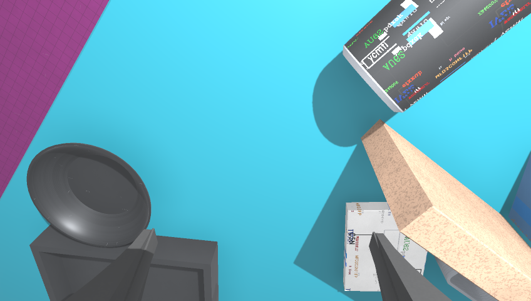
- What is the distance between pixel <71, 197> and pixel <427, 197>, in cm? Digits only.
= 34
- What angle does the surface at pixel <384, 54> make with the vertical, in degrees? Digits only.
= 58
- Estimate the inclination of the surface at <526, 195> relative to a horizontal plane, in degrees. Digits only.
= 90
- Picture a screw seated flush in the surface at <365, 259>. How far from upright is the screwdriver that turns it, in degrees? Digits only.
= 0
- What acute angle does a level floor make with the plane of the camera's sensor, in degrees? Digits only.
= 28
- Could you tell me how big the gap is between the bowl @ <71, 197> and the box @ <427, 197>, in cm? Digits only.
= 21
